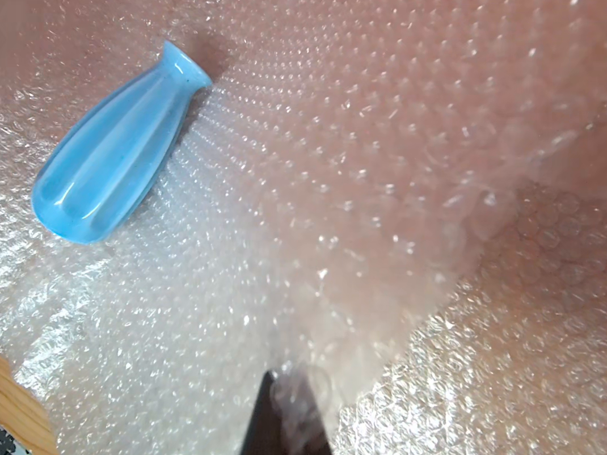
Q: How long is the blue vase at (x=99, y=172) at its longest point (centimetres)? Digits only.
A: 13.0
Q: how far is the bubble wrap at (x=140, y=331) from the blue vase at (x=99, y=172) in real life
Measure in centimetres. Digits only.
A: 9.3
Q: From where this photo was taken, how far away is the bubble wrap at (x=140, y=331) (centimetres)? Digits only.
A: 23.3
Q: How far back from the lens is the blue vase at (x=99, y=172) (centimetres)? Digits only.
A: 23.0
